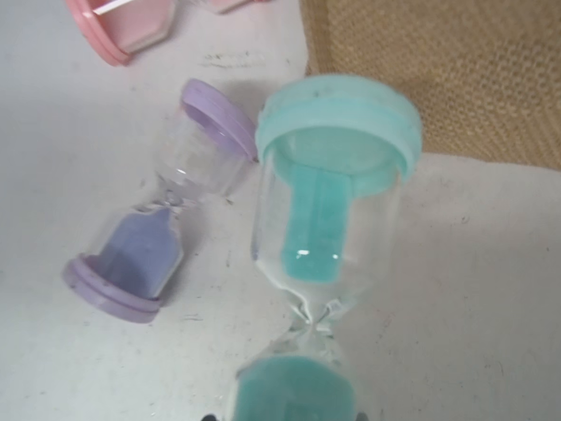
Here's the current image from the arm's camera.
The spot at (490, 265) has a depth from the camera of 5.6 inches.
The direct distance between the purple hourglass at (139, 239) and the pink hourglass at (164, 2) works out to 4.9 inches.
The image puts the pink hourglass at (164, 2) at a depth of 7.2 inches.
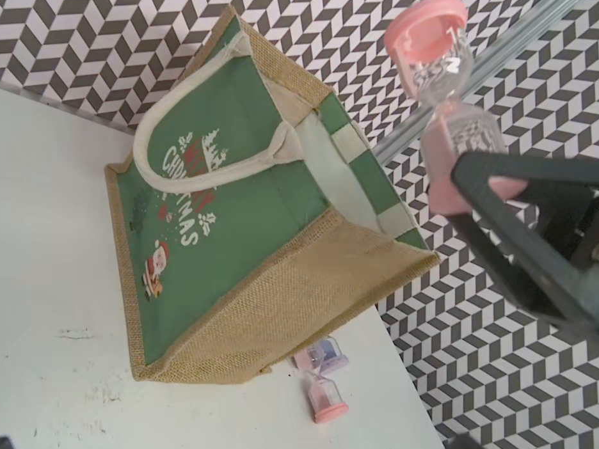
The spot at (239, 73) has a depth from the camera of 13.9 inches.
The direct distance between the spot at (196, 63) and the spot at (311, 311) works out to 10.0 inches.
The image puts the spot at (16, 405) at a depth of 11.2 inches.
